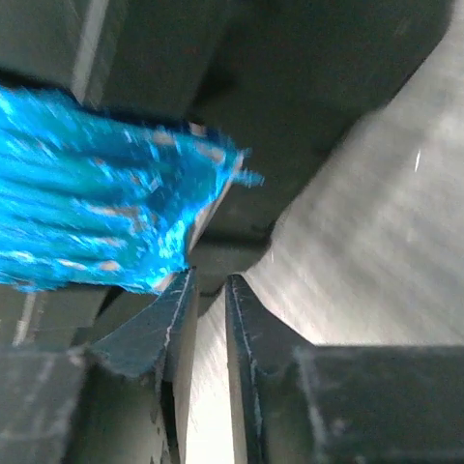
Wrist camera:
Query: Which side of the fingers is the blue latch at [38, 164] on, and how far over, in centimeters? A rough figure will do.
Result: left 5
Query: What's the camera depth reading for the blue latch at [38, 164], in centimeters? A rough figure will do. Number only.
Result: 12
